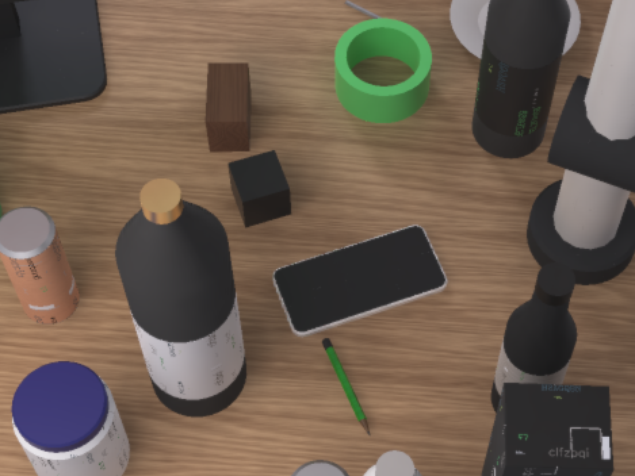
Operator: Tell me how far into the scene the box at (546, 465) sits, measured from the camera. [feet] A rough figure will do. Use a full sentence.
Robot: The box at (546, 465) is at a depth of 3 feet.
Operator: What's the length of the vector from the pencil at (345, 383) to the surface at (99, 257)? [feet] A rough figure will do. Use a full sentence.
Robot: The pencil at (345, 383) and the surface at (99, 257) are 1 foot apart.
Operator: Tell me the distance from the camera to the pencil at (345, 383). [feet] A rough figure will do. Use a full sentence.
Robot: In camera coordinates, the pencil at (345, 383) has a depth of 4 feet.
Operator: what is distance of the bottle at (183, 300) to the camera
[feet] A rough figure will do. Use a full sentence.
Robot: In camera coordinates, the bottle at (183, 300) has a depth of 3 feet.
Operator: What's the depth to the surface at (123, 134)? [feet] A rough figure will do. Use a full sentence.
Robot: The picture puts the surface at (123, 134) at a depth of 5 feet.
